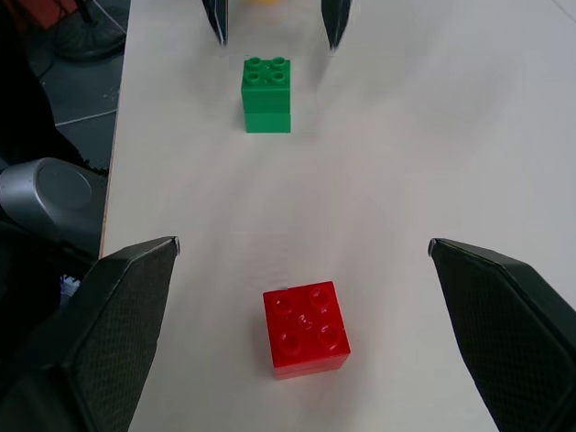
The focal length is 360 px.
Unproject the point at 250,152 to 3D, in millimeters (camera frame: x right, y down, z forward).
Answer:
(-24, -41, 233)

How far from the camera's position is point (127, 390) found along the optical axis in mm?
67

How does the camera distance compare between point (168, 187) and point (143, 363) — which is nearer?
point (143, 363)

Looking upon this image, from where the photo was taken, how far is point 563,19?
31.3 centimetres

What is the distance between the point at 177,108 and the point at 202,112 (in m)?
0.02

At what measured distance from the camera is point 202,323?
17.2cm

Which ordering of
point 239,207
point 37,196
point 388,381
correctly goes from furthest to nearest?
point 37,196
point 239,207
point 388,381

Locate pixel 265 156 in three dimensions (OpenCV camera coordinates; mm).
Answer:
(-15, -38, 231)

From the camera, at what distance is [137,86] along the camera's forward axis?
272 millimetres

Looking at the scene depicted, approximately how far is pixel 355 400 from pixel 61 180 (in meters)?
0.35

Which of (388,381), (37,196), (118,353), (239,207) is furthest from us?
(37,196)

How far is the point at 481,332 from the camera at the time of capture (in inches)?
3.03

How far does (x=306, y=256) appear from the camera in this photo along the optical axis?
0.19 metres

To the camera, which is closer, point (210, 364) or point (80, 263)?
point (210, 364)

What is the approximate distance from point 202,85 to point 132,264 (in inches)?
8.96

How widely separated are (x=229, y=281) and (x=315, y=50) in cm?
20.1

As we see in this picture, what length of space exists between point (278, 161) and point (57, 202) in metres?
0.24

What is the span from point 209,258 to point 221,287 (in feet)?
0.06

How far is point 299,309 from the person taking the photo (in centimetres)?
14.2

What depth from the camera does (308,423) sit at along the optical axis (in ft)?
0.49

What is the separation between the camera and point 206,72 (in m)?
0.28

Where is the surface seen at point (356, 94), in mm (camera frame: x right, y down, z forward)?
(50, -88, 260)

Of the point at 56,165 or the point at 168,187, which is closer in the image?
the point at 168,187
